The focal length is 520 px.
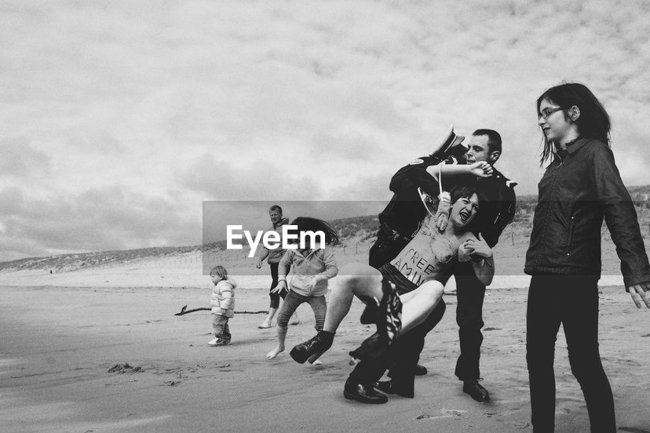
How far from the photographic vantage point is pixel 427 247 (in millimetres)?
3466

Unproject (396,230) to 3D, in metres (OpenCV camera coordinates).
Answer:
(0.52, 0.10, 3.69)

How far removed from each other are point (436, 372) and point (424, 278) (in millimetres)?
1527

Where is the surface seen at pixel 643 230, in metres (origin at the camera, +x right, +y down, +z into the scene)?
(16.03, 0.71, 25.08)

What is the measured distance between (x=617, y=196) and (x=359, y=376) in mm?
2098

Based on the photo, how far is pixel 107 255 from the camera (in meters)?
61.7

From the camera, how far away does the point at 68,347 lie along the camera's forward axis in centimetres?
713

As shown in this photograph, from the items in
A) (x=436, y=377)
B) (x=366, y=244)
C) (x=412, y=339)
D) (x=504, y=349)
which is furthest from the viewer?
(x=366, y=244)

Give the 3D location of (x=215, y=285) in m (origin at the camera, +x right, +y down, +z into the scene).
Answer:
(-1.48, 0.96, 7.13)

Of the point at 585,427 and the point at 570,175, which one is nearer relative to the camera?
the point at 570,175

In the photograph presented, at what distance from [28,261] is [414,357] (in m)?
81.4

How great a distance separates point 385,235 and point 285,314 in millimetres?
2618

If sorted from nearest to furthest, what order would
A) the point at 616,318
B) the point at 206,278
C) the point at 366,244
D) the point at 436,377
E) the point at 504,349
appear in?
the point at 436,377 < the point at 504,349 < the point at 616,318 < the point at 206,278 < the point at 366,244

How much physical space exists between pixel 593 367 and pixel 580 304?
0.93 ft

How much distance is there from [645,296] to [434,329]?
18.1 ft

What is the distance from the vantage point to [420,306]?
3.43 meters

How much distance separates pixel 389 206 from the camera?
3694 millimetres

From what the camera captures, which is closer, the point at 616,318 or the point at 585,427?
the point at 585,427

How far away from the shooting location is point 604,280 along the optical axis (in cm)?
1509

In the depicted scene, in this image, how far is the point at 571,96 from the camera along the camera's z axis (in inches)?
100

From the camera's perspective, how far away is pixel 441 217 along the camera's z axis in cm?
346

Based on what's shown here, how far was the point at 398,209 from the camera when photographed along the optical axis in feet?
11.9

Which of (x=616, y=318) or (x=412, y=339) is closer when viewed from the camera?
(x=412, y=339)
